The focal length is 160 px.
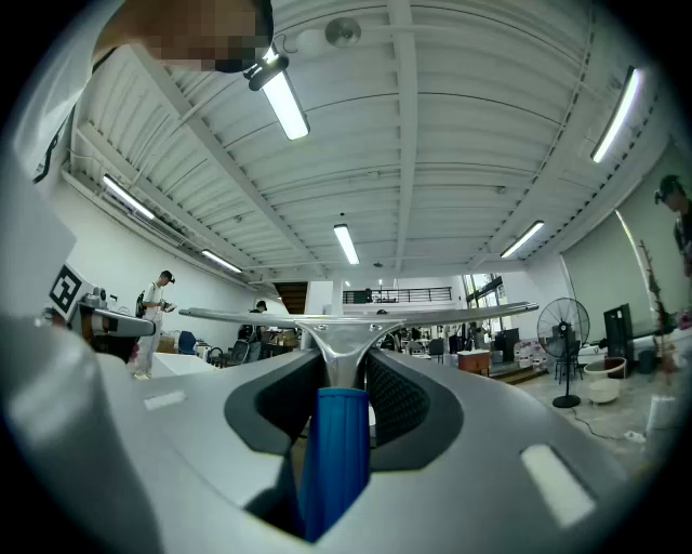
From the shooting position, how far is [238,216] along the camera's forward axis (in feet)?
8.092

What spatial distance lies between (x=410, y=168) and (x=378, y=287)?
215.12 inches

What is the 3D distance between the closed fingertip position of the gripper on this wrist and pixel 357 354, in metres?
0.017

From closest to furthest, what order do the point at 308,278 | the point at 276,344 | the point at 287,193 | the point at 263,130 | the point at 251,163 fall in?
the point at 263,130, the point at 251,163, the point at 287,193, the point at 276,344, the point at 308,278

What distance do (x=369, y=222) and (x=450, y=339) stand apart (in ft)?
19.208

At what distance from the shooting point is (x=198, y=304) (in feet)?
12.282

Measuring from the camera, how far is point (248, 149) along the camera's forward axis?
1386 millimetres

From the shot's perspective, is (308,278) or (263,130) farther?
(308,278)

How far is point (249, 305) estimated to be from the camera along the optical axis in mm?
5511

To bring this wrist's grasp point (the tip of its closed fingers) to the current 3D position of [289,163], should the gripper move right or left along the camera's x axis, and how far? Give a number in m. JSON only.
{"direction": "left", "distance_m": 0.638}

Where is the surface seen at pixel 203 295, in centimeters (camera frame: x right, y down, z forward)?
(-421.2, 68.0, 392.1)

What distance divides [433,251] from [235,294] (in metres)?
6.033

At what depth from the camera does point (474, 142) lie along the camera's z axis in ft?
3.726

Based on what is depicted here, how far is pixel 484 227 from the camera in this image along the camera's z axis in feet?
7.710

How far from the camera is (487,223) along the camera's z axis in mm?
2236

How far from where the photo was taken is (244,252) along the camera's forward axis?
12.323ft

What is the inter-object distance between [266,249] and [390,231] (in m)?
2.746

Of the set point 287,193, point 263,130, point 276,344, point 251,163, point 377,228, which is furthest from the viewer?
point 276,344

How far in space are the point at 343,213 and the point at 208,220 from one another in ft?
8.474

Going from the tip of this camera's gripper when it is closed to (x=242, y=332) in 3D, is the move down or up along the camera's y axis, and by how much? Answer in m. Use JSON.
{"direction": "down", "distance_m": 1.151}

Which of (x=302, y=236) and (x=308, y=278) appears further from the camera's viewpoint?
(x=308, y=278)

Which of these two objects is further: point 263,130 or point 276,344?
point 276,344

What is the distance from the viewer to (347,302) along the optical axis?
6639 mm

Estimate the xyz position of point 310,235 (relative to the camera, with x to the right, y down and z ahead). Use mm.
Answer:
(-664, -702, 2974)

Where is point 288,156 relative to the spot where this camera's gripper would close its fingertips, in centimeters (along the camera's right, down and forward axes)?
(-62.6, -132.0, 140.0)

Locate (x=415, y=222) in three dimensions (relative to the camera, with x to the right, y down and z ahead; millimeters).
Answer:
(1114, -815, 2462)

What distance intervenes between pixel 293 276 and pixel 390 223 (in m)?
3.212
